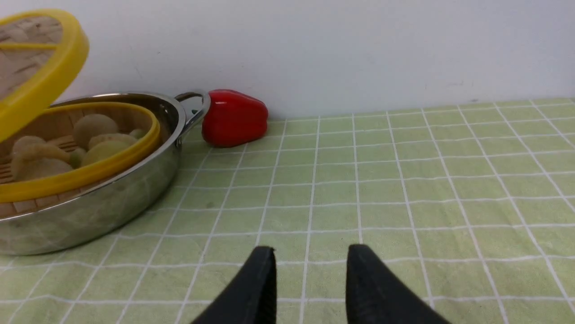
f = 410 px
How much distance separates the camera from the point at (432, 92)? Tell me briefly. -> 57 cm or so.
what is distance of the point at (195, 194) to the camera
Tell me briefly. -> Depth: 46 cm.
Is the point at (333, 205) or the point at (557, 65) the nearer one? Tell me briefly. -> the point at (333, 205)
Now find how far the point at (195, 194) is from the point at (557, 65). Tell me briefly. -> Best guess: 49 cm.
